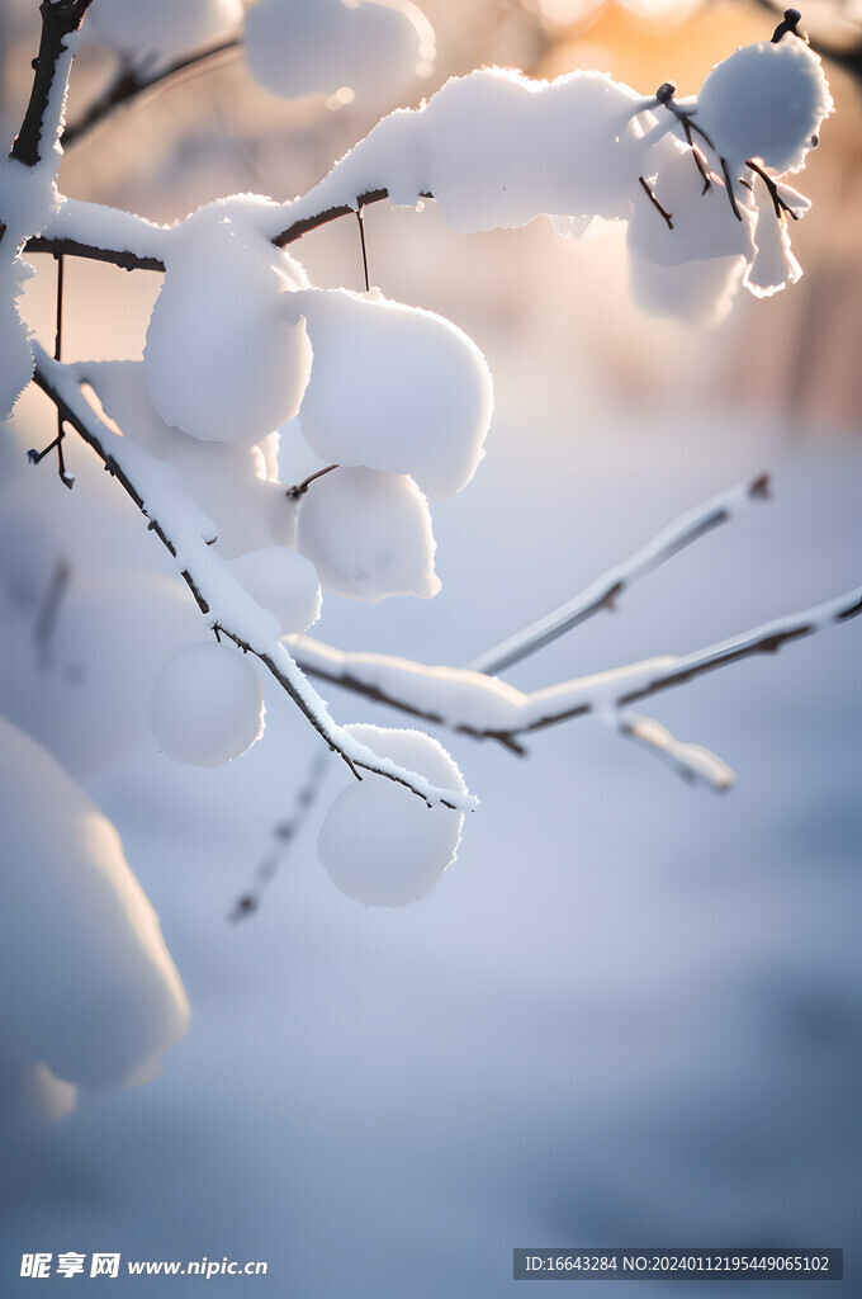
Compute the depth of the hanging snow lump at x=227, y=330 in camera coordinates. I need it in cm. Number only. 30.8
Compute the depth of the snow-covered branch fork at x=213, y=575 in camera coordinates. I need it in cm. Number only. 29.9
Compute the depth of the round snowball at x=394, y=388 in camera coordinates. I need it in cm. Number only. 29.8
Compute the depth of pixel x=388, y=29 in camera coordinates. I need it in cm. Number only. 42.3
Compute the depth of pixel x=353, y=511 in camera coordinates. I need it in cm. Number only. 34.1
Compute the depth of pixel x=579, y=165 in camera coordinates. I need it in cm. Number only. 28.4
